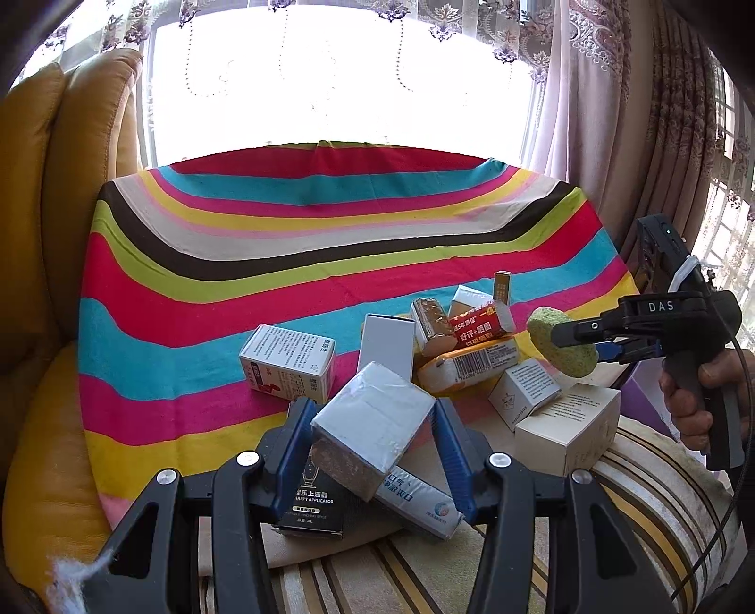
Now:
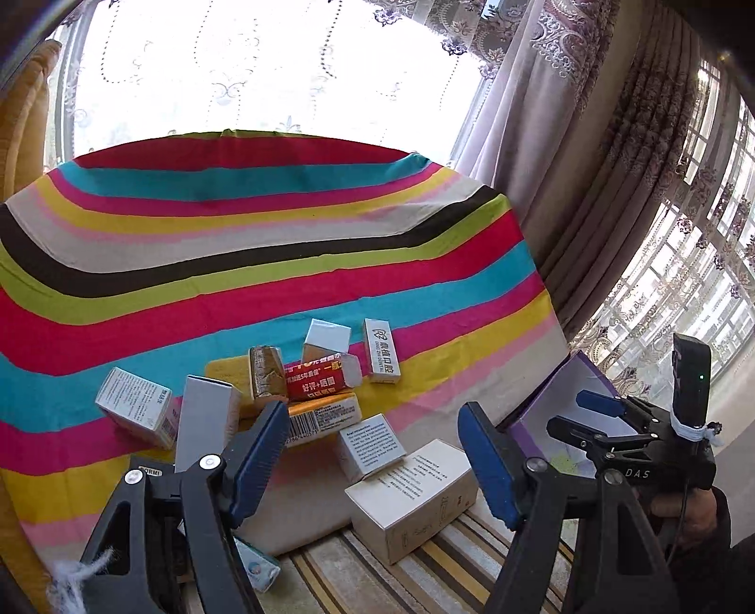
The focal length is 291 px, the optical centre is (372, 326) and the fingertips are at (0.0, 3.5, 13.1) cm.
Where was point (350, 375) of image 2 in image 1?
[505, 319]
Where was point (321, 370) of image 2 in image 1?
[477, 317]
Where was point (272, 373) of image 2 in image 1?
[439, 320]
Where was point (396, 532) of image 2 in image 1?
[573, 449]
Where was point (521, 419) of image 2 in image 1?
[631, 379]
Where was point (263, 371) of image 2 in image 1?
[430, 319]
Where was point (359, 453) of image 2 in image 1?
[526, 388]
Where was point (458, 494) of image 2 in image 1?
[608, 422]
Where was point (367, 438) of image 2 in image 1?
[529, 375]
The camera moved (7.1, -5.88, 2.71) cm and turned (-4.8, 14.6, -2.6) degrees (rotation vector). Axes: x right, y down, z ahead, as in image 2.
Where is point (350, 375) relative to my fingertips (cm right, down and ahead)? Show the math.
In image 1: (505, 319)
Lens distortion: too large to triangulate
Depth: about 22.0 cm
Right of the camera = (x - centre x) * depth / focal length = (350 - 372) * 22.0 / 291 = -1.7 cm
Down from the camera = (y - centre y) * depth / focal length = (375 - 326) * 22.0 / 291 = 3.7 cm
From the fingertips = (right, down, depth) - fingertips = (-1.7, 3.7, 22.0) - (0.0, 3.5, 13.1) = (-1.7, 0.2, 8.9) cm
Would closing now pinch that exact spot? no
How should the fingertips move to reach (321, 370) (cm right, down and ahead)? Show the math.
In image 1: (477, 317)
Lens distortion: too large to triangulate
Depth: about 22.0 cm
Right of the camera: about -4.0 cm
Down from the camera: about 3.4 cm
From the fingertips = (right, down, depth) - fingertips = (-4.0, 3.4, 22.0) - (0.0, 3.5, 13.1) = (-4.0, -0.1, 8.9) cm
Would closing now pinch that exact spot? no
